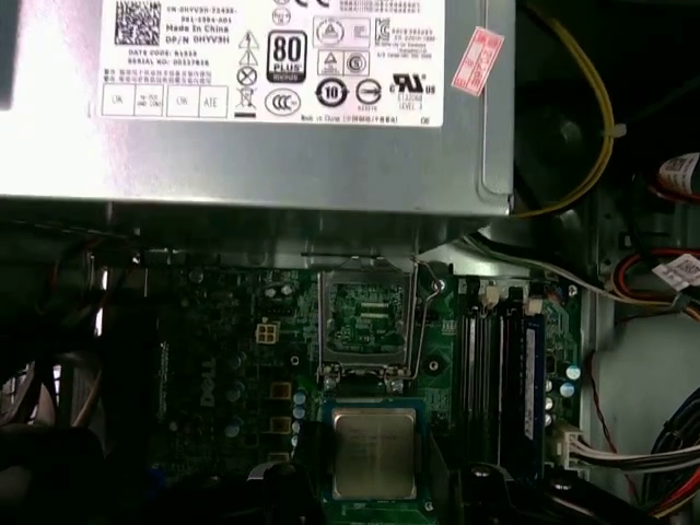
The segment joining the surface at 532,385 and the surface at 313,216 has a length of 16.0 cm.
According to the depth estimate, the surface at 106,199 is 9.6 cm from the camera.
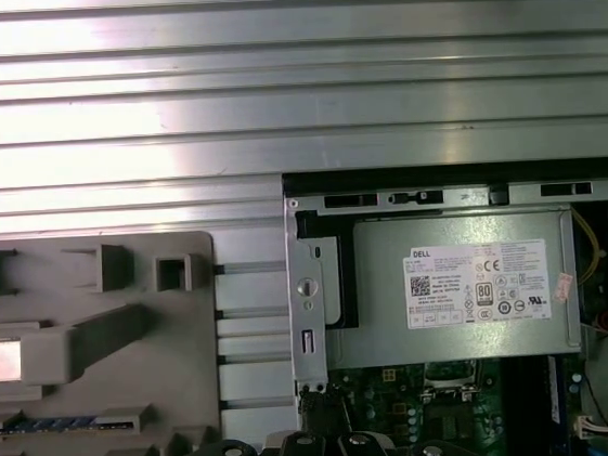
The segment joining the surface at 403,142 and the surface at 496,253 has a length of 19.0 cm.
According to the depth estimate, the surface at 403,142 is 39.4 cm from the camera.
